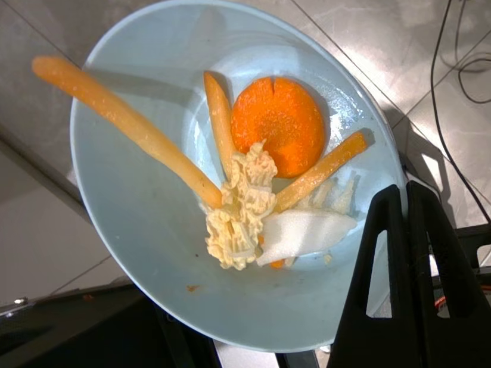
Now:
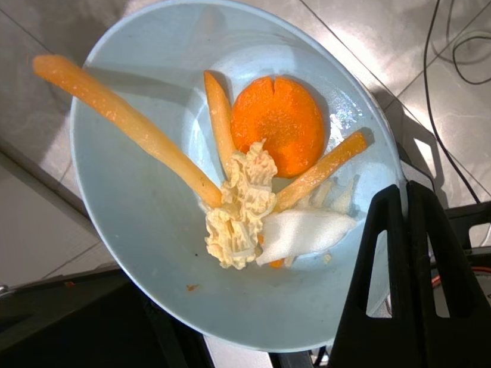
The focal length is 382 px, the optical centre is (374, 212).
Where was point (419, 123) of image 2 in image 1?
[427, 139]
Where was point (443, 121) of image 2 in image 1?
[449, 137]
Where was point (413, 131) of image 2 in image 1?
[421, 147]
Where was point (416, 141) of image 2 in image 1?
[424, 157]
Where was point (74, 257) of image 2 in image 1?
[96, 264]
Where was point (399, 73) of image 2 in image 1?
[408, 92]
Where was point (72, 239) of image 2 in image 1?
[95, 246]
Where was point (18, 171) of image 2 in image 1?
[47, 182]
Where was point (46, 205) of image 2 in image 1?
[71, 214]
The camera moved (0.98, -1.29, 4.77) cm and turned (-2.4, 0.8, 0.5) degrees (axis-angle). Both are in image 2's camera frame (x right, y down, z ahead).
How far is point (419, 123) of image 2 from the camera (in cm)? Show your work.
Match in image 1: (427, 139)
Lens distortion: small
With the camera's turn undone = (427, 139) rotated by (2.4, -0.8, -0.5) degrees = (421, 122)
Shift in x = 421 - 419 = 2 px, too small to triangulate
Depth ≈ 104.5 cm
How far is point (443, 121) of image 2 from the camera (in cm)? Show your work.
Match in image 1: (449, 137)
Lens distortion: small
With the camera's turn undone = (449, 137) rotated by (2.4, -0.8, -0.5) degrees = (443, 120)
Shift in y = 120 - 121 = -1 px, too small to triangulate
Depth ≈ 103.8 cm
